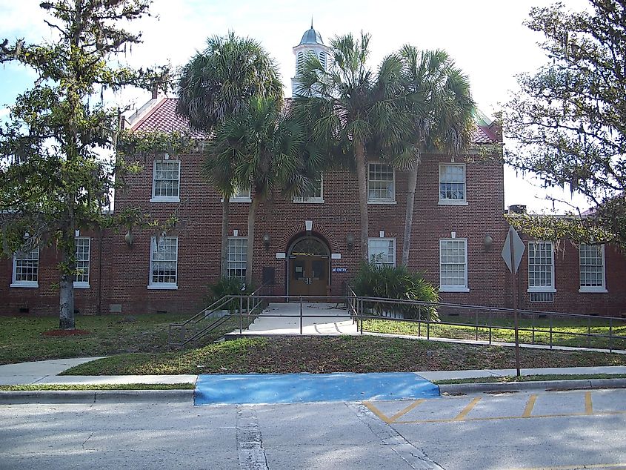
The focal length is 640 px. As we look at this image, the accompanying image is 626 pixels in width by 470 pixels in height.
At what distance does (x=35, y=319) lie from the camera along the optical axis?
24172mm

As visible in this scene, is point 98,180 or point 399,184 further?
point 399,184

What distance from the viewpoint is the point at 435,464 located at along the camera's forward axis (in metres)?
6.67

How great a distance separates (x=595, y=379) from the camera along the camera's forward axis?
12.1 metres

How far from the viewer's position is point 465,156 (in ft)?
84.8

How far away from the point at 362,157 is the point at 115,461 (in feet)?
56.1

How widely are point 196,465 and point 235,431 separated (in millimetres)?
1679

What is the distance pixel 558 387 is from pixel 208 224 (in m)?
16.7

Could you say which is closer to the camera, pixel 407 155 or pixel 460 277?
pixel 407 155

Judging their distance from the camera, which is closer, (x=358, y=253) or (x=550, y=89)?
(x=550, y=89)

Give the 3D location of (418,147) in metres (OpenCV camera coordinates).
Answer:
(3.74, -3.10, 22.75)

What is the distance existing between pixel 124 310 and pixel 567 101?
17.8 metres

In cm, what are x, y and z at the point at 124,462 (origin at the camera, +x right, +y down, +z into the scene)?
(-200, 241, 678)

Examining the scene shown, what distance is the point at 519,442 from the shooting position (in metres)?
7.61

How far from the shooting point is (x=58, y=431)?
830 centimetres

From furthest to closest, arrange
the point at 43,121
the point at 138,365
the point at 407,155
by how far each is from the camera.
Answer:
1. the point at 407,155
2. the point at 43,121
3. the point at 138,365

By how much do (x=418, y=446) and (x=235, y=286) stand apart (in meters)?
14.6

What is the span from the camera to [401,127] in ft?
70.1

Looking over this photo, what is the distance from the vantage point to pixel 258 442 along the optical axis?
7.71 m

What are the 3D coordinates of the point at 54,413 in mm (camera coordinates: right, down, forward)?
(-3875, 2670, 9586)

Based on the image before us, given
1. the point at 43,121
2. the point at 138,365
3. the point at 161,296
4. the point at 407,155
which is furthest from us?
the point at 161,296

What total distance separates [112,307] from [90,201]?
9177 mm

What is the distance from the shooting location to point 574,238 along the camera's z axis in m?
18.9
